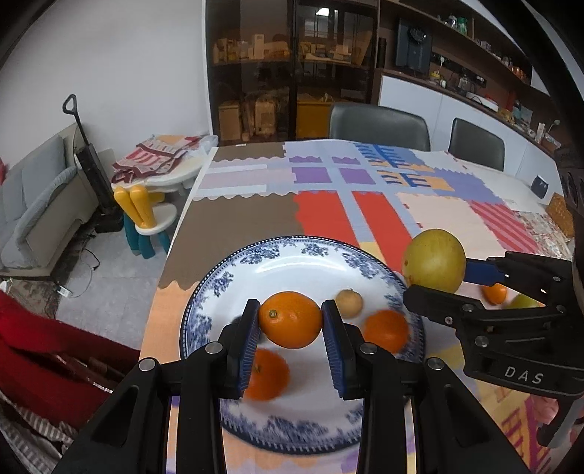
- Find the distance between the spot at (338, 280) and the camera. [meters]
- 0.230 m
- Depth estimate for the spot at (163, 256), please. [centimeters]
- 121.3 cm
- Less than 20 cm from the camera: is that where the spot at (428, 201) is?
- no
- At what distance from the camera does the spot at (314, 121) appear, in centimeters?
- 108.8 cm
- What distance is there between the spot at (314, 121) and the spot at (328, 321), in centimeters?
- 118.7 cm
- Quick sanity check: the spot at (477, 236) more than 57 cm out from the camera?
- no
